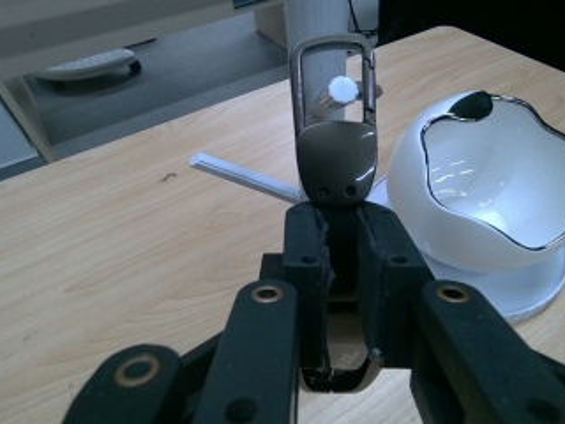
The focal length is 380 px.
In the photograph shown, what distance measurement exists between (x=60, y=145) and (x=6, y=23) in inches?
17.46

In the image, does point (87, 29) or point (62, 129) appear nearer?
point (87, 29)

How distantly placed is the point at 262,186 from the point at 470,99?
0.17 m

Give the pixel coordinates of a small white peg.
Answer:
(339, 85)

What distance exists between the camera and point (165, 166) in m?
0.42

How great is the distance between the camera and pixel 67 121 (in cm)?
156.4

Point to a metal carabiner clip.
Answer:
[334, 133]

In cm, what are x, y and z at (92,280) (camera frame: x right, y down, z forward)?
(-15.7, 5.7, 32.4)

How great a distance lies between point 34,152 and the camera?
1.32 metres

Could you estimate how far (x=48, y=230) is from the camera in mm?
366

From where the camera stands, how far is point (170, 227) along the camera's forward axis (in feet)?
1.18

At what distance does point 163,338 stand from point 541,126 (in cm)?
32.2

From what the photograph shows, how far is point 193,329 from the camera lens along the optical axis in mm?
287

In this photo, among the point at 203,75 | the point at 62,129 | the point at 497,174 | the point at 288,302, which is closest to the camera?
the point at 288,302

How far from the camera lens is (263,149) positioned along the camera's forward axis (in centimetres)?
42.7

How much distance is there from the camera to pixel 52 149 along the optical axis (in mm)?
1440

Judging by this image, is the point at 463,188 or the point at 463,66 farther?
the point at 463,66

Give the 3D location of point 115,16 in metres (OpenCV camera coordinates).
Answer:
(-0.537, -0.630, 1.253)

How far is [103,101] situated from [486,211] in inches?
66.42
